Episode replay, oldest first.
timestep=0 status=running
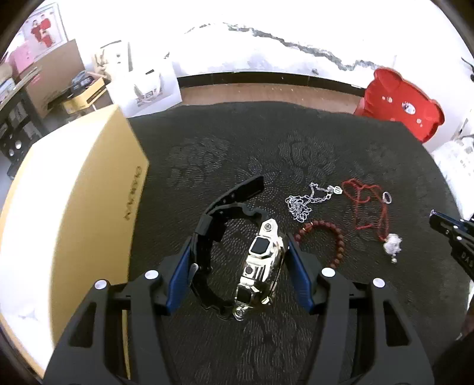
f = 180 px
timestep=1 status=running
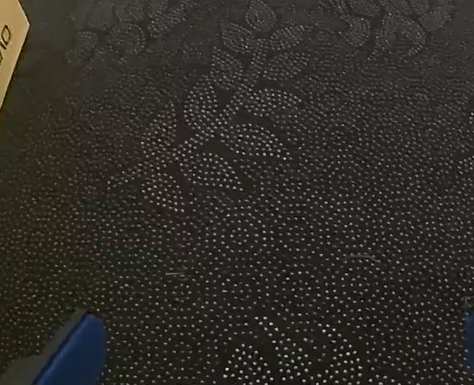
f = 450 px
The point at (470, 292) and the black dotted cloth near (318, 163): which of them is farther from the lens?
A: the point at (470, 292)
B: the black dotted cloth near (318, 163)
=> B: the black dotted cloth near (318, 163)
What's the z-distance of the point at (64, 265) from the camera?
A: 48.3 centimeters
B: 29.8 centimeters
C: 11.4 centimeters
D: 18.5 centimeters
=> D: 18.5 centimeters
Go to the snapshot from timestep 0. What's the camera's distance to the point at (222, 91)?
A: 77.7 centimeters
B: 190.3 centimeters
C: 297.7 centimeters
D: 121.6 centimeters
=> D: 121.6 centimeters
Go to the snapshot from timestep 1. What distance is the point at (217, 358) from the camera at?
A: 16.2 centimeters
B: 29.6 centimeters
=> A: 16.2 centimeters
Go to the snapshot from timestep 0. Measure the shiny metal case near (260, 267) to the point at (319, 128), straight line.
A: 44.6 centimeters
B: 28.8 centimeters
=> B: 28.8 centimeters
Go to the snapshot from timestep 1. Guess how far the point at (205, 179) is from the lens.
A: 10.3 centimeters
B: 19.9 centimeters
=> B: 19.9 centimeters
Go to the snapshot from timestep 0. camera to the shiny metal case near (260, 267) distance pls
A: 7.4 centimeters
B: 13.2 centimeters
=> A: 7.4 centimeters
